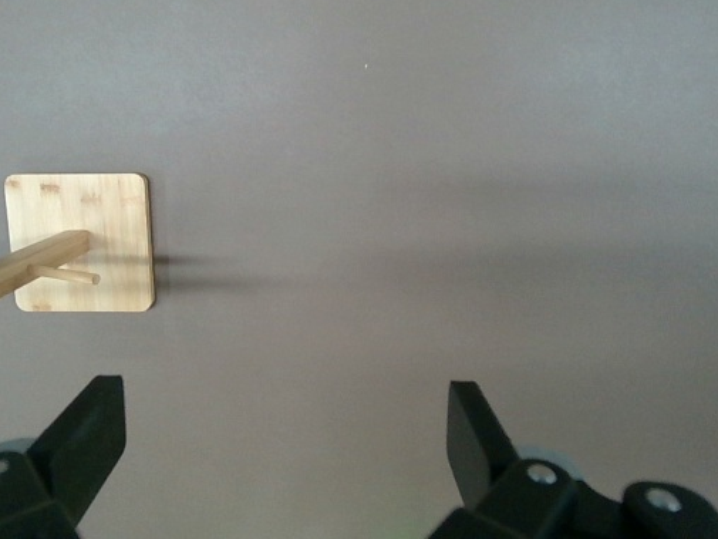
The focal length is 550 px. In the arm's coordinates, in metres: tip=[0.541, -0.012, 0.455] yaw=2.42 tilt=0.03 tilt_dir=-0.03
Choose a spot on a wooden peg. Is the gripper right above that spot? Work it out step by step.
Wooden peg: pixel (78, 276)
Going straight down, the gripper lands at: (323, 214)
Offset right in the picture: about -0.207 m
Offset up in the picture: about -0.030 m
Picture right, in the arm's axes = (cos(yaw), sin(yaw)) = (cos(2.42), sin(2.42)) = (-0.751, 0.661)
Picture up, in the arm's axes = (-sin(yaw), cos(yaw)) = (-0.661, -0.751)
Move = offset right * picture right + offset up * picture up = -0.207 * (-0.751, 0.661) + (-0.030) * (-0.661, -0.751) = (0.175, -0.114) m
Goal = tip + move = (0.541, -0.012) + (0.175, -0.114) = (0.716, -0.126) m
Length of the move = sqrt(0.175^2 + (-0.114)^2) = 0.209 m
Lined up (within 0.02 m)? 0.209 >= 0.02, so no
